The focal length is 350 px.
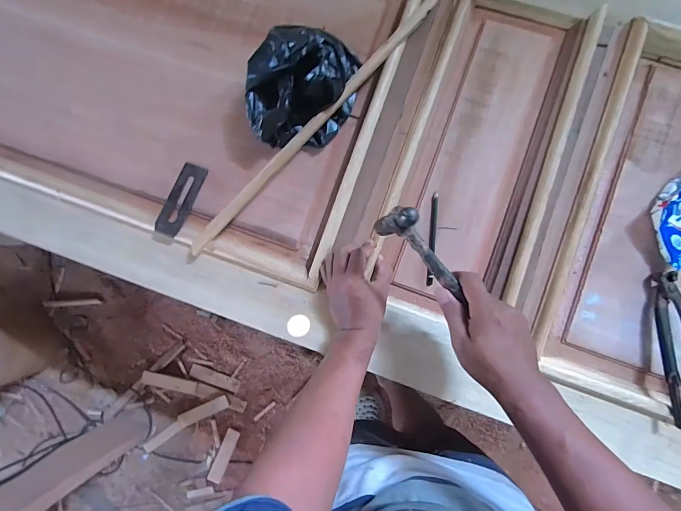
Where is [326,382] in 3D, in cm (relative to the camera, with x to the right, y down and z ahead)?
(-1.7, 15.5, 42.1)

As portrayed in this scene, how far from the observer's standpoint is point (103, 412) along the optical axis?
1387 mm

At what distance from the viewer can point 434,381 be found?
544mm

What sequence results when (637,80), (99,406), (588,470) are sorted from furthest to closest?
(99,406)
(637,80)
(588,470)

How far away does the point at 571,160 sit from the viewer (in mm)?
559

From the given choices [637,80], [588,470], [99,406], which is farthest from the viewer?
[99,406]

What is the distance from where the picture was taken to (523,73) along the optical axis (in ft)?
1.910

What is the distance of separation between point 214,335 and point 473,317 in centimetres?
122.7

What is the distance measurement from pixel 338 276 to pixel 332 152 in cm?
22.4

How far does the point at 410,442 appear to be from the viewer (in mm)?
869

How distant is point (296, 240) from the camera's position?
0.590 m

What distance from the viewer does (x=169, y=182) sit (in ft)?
1.968

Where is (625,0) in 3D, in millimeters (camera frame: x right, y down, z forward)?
(468, -418, 570)

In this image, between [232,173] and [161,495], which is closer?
[232,173]

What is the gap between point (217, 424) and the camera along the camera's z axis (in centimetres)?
138.4

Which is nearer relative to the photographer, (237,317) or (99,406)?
(237,317)

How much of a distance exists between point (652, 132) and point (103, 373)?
1.861 metres

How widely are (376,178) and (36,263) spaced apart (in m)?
1.611

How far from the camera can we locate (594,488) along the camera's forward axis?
32.6 centimetres

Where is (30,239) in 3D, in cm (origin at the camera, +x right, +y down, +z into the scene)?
(-54.8, -2.8, 61.3)

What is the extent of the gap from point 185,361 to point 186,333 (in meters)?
0.115

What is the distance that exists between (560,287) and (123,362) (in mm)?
1569
